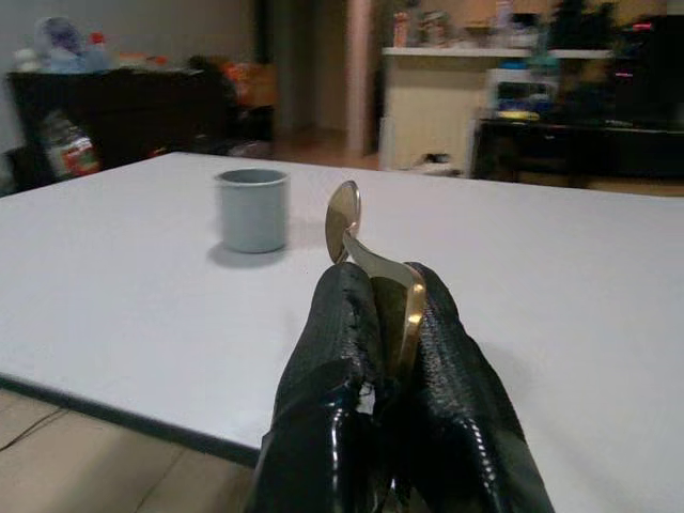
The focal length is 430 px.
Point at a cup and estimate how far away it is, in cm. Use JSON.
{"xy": [252, 211], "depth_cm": 43.2}
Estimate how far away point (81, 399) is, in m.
0.257
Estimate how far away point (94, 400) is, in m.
0.255
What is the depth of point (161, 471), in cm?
87.6
